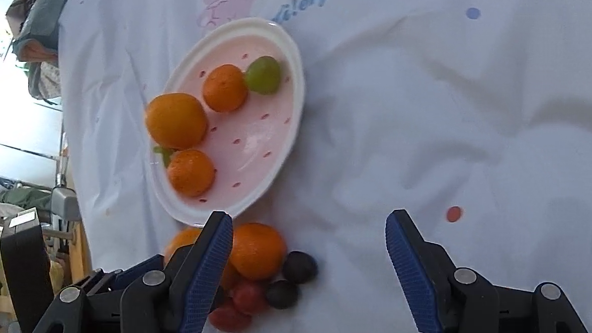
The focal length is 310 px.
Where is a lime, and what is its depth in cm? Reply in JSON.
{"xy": [264, 74], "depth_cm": 25.3}
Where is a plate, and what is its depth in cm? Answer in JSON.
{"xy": [247, 142], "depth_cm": 27.2}
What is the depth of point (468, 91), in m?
0.176
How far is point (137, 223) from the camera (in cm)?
29.7
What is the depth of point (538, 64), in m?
0.151
